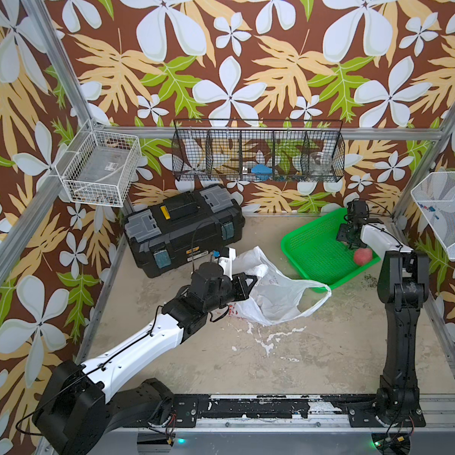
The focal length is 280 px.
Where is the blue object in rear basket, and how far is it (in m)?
(262, 171), 0.961 m
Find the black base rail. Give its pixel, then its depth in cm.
(358, 411), 75.7 cm
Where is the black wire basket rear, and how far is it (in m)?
(228, 150), 0.995 m
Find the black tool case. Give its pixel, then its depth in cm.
(162, 238), 92.0 cm
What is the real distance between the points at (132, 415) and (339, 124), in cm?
98.3
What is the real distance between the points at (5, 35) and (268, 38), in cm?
61.8
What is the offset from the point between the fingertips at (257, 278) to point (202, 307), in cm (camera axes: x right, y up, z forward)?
-12.5, -4.0, -17.6
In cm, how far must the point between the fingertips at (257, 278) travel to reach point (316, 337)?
29.7
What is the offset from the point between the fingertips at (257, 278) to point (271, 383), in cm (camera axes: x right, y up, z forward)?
4.1, -30.8, 2.2
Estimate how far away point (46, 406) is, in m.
0.42
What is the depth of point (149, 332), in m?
0.52
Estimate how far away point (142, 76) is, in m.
0.83
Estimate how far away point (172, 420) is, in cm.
73.3
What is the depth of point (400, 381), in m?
0.66
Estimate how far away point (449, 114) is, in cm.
91.0
